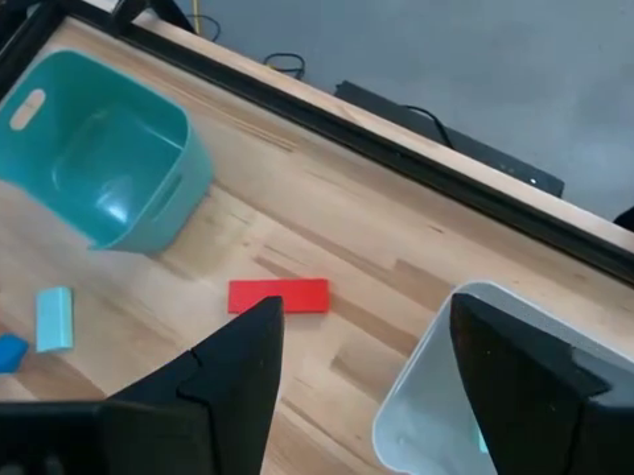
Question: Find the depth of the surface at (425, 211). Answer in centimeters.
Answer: Depth: 38.9 cm.

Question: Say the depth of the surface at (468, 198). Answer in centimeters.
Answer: Maybe 37.5 cm.

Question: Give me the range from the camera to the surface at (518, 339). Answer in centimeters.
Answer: 7.7 cm, roughly.

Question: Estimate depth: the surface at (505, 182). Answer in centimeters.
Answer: It's roughly 37.1 cm from the lens.

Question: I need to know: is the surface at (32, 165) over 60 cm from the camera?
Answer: Nope.

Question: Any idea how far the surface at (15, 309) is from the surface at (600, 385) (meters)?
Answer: It comes to 0.535 m.

